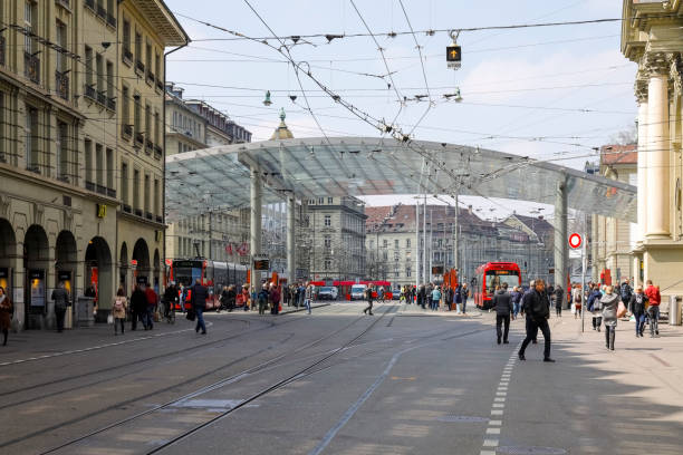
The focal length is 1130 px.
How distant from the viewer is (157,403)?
14.4m

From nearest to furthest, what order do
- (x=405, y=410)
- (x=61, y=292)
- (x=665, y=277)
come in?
(x=405, y=410) → (x=61, y=292) → (x=665, y=277)

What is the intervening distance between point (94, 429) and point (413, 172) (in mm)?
54740

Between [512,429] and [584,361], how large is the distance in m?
11.5

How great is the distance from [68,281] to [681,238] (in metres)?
23.5

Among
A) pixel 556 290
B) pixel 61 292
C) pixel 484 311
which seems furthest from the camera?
pixel 484 311

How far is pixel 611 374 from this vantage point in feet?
65.0

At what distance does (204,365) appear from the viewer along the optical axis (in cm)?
2123

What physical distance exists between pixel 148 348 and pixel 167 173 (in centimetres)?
3744

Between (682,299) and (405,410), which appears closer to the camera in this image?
(405,410)

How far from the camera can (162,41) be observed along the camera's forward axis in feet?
175

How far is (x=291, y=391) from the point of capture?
622 inches

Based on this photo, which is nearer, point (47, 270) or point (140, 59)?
point (47, 270)

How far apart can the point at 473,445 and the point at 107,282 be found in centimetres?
3443

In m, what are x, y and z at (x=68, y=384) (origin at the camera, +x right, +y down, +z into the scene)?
(-4.15, 2.39, 17.23)

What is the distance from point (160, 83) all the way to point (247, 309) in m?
15.9

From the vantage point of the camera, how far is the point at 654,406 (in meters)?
14.4

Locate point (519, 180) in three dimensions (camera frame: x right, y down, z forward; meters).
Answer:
(10.31, -2.75, 65.56)

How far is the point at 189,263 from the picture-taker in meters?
60.9

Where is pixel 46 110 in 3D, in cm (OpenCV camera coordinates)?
(-924, -365, 3544)

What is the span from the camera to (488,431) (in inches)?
460

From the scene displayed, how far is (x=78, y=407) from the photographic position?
45.5 ft

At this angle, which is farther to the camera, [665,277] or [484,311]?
[484,311]
